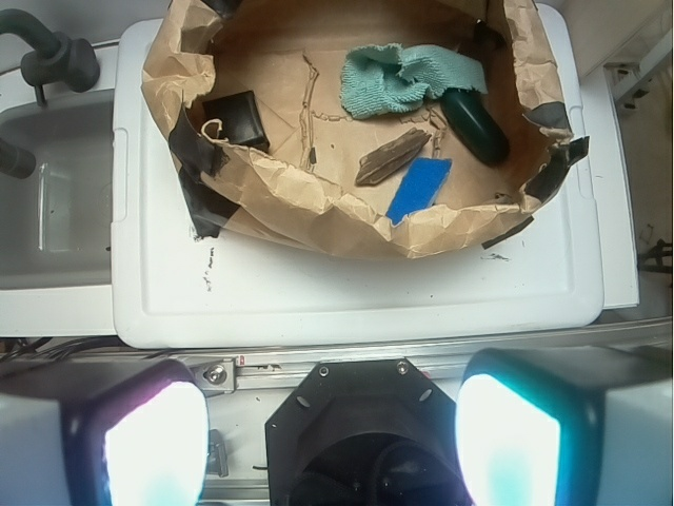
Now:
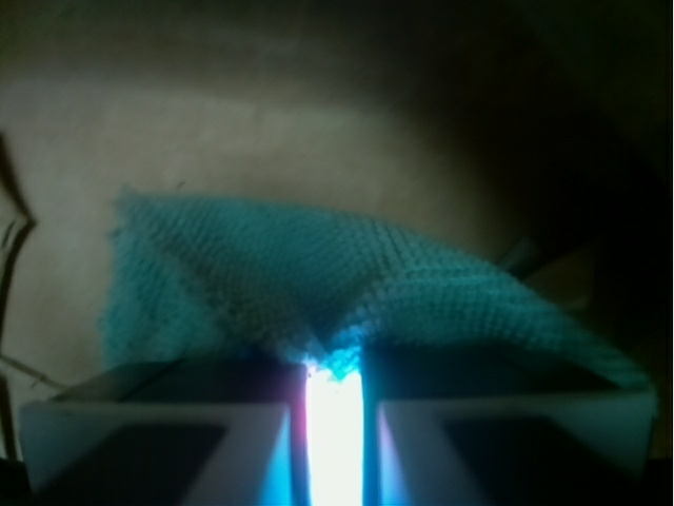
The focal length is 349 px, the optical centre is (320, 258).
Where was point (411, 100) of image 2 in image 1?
[409, 28]
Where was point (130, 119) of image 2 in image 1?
[340, 46]
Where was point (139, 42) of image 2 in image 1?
[341, 27]
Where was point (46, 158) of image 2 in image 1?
[320, 58]
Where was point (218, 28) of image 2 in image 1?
[359, 21]
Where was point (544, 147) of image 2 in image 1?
[448, 31]
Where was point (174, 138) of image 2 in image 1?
[352, 48]
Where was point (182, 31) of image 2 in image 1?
[351, 23]
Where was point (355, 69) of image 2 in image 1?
[393, 24]
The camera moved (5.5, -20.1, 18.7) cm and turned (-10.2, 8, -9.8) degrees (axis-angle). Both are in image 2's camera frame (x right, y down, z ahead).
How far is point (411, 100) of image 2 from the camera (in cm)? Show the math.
In image 1: (409, 28)
Lens distortion: too large to triangulate
Depth ≈ 7.6 cm
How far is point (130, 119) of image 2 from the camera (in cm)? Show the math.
In image 1: (340, 46)
Lens distortion: too large to triangulate
Depth ≈ 7.3 cm
